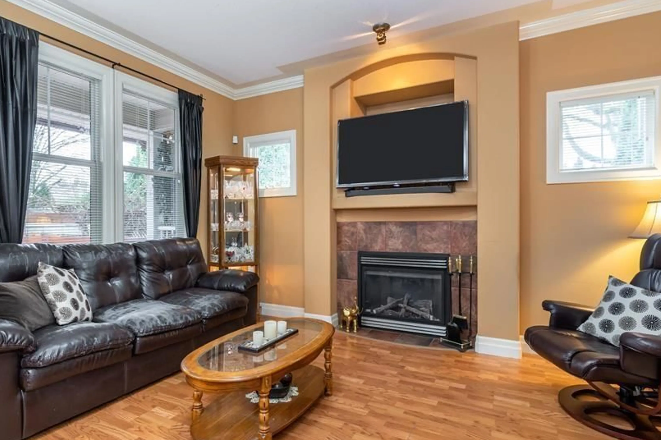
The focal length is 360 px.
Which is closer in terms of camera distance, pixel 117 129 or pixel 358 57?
pixel 117 129

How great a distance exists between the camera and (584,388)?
2726 mm

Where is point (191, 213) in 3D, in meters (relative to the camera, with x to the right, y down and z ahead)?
(-1.67, -0.07, 4.18)

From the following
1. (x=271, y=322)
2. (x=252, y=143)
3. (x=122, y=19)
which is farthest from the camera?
(x=252, y=143)

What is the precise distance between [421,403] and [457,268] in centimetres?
166

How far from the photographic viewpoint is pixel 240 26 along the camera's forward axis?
3340 millimetres

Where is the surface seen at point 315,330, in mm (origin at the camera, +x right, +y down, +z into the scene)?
(-121, 779, 2538)

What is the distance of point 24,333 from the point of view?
1.79 meters

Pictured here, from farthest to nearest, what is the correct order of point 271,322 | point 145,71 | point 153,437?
1. point 145,71
2. point 271,322
3. point 153,437

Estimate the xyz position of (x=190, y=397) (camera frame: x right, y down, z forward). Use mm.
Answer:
(-994, 1248, 2454)

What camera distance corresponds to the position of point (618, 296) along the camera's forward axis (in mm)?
2614

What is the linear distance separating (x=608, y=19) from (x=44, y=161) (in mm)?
4996

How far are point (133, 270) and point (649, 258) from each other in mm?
4079

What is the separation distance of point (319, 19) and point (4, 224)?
306cm

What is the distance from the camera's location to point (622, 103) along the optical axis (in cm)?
339

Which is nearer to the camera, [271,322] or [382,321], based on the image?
[271,322]

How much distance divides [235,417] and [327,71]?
365 centimetres

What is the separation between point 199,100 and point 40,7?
1.76m

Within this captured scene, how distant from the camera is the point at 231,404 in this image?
7.29 feet

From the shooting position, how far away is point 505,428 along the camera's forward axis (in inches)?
87.0

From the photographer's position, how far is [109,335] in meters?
2.19

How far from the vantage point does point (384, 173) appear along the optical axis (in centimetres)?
400

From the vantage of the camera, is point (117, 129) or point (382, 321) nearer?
point (117, 129)
